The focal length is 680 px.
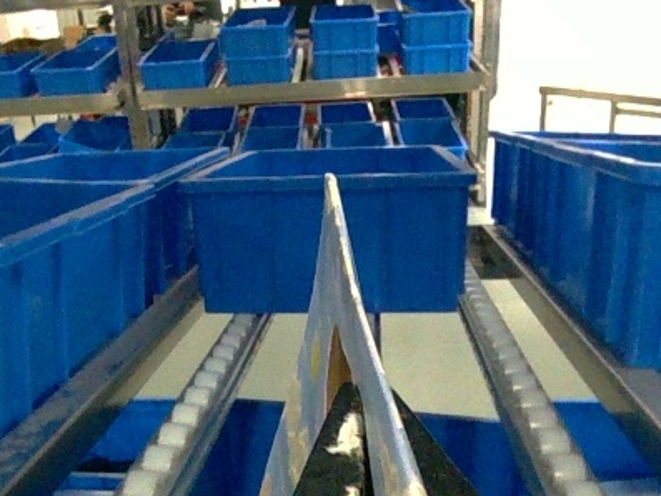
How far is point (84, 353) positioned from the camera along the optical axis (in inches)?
23.87

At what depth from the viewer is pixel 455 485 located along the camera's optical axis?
0.242 ft

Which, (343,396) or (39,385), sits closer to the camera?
(343,396)

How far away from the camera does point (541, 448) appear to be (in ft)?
1.678

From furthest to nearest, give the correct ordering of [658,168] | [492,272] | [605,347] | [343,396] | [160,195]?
[492,272] > [160,195] > [605,347] > [658,168] > [343,396]

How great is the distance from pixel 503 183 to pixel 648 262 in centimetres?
51.9

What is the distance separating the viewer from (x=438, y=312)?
2.694 ft

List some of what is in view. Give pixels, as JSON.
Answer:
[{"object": "flower gift bag", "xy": [327, 340]}, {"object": "blue bin", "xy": [320, 233]}]

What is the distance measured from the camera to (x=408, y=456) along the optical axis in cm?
7.6

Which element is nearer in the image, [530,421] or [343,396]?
[343,396]

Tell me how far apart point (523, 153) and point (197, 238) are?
460mm

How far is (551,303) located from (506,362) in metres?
0.109

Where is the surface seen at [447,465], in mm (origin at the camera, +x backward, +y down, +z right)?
(-77, 25, 13)

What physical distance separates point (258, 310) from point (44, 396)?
12.43 inches

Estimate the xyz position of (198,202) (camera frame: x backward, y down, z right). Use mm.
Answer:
(-775, -54, -153)

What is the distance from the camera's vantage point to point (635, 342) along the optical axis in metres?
0.566

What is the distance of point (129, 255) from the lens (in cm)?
70.2

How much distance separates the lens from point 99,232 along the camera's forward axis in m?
0.614
